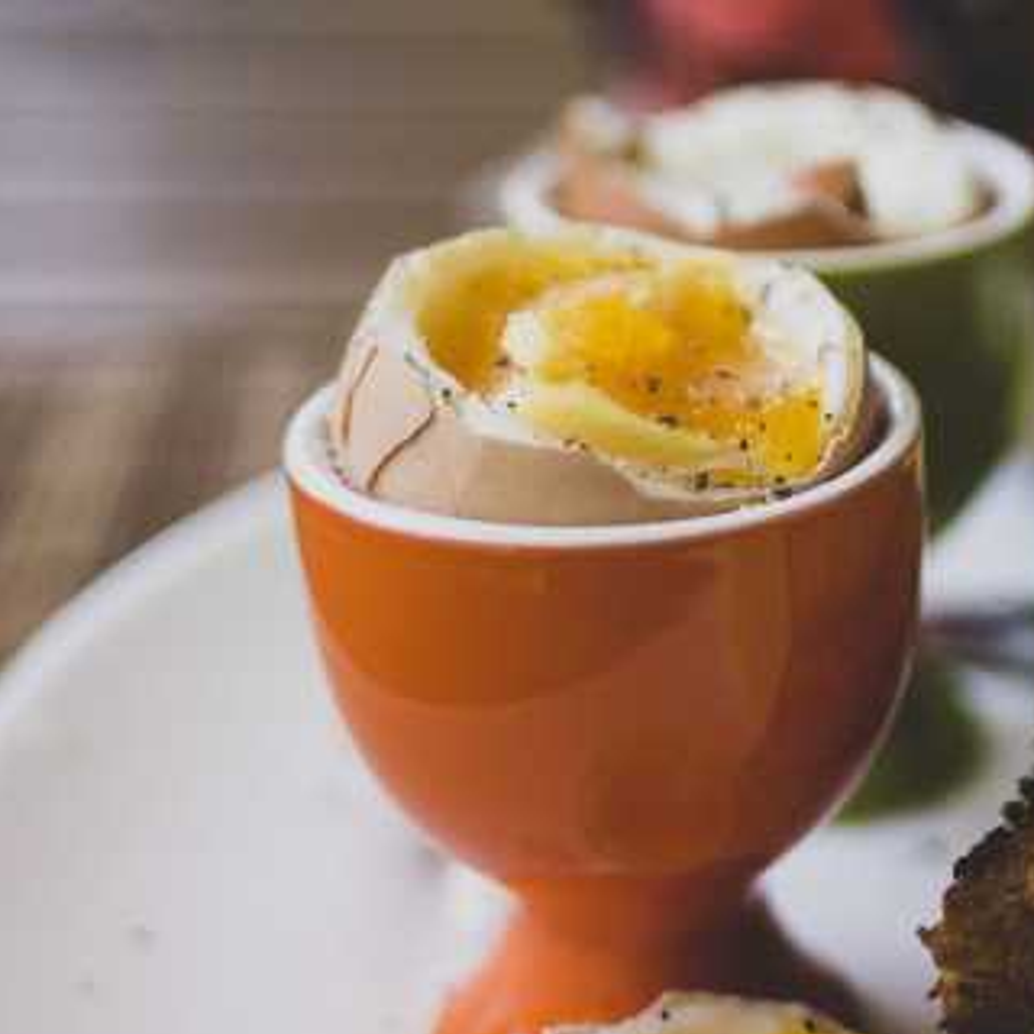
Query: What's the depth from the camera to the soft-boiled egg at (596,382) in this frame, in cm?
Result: Approximately 22.8 centimetres.
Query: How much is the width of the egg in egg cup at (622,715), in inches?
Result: roughly 1.7 inches
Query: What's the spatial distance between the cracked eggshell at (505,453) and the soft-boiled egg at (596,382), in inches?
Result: 0.5 inches or so.
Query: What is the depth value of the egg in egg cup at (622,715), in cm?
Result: Looks like 22.8 centimetres.
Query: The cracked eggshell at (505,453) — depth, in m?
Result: Roughly 0.220 metres from the viewpoint.
